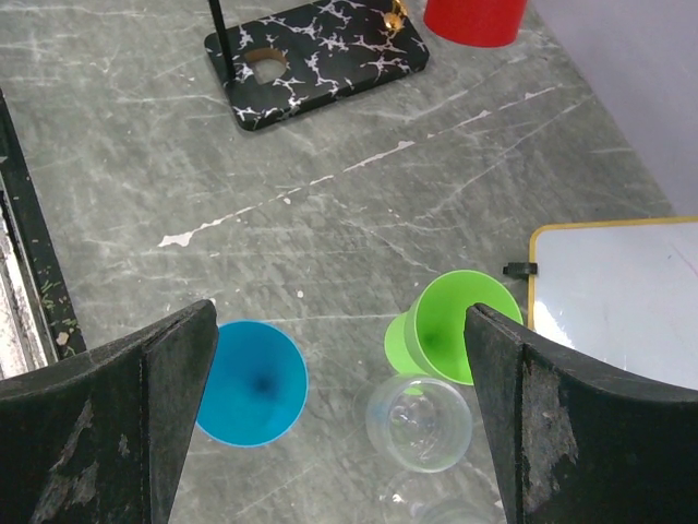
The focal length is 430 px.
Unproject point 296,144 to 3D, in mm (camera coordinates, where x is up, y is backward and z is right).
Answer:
(139, -523, -75)

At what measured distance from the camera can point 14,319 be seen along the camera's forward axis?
438 mm

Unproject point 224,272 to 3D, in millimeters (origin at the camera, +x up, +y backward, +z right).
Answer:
(-15, -472, -147)

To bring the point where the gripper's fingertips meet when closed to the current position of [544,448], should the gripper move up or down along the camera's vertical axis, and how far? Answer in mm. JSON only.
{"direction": "down", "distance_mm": 23}

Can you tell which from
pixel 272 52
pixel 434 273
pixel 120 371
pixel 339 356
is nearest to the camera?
pixel 120 371

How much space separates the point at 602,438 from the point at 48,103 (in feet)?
2.10

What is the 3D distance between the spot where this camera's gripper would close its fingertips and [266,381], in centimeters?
29.1

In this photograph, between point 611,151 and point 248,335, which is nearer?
point 248,335

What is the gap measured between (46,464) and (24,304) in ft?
1.59

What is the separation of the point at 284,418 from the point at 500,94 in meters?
0.49

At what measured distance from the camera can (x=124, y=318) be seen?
44.9 centimetres

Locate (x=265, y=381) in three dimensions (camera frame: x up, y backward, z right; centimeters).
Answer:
(-11.7, -41.0, -8.8)

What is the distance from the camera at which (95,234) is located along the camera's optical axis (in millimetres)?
471

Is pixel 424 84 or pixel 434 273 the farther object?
pixel 424 84

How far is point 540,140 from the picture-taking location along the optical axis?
0.56 m

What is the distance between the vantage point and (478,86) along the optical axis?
0.57 m

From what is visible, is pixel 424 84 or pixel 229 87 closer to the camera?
pixel 229 87

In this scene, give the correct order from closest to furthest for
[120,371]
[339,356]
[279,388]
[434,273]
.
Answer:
[120,371], [279,388], [339,356], [434,273]

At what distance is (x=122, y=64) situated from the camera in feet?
1.74

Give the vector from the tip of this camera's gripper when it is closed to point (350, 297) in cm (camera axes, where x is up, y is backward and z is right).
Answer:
(-2.6, -32.8, -0.4)

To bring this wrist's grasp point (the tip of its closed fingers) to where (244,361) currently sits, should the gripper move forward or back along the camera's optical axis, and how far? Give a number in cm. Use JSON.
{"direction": "forward", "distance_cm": 22.2}

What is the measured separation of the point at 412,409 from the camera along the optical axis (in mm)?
284

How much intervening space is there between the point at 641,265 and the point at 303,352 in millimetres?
356

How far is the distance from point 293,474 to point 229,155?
1.179 feet

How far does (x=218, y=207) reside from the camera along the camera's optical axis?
492 mm

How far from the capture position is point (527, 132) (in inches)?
21.99
